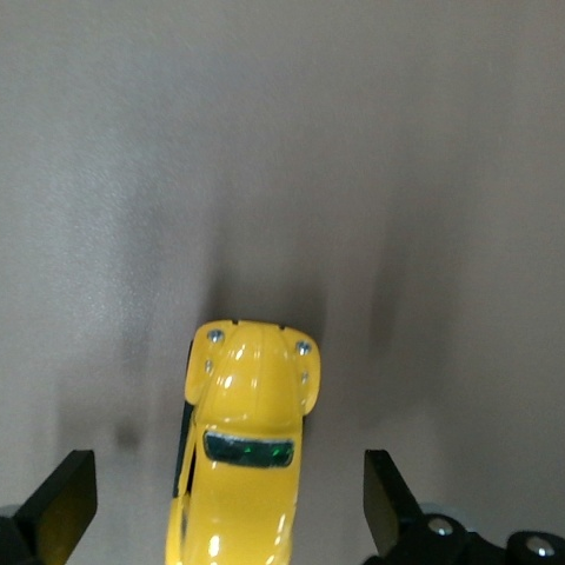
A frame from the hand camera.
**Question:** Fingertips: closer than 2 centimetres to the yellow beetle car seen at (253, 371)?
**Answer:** No.

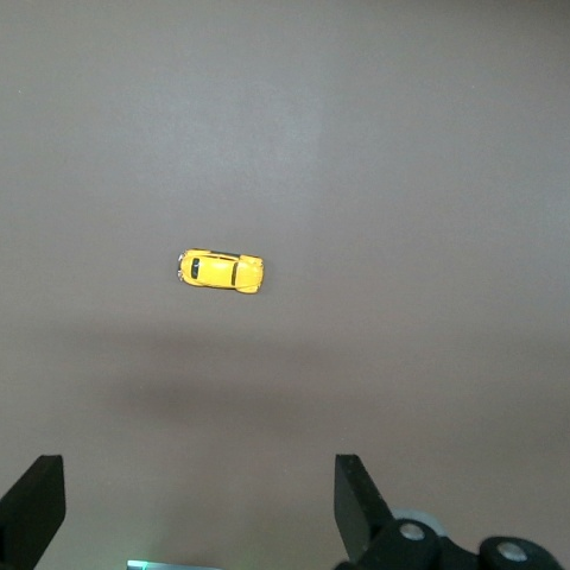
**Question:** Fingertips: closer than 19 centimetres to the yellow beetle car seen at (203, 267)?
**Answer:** No.

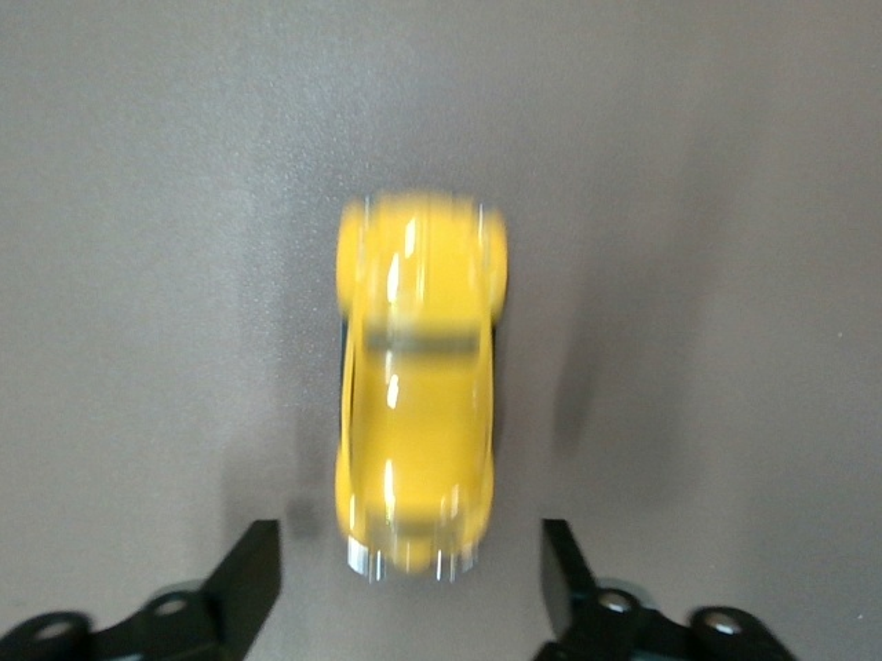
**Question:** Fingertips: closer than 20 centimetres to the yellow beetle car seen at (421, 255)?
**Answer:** Yes.

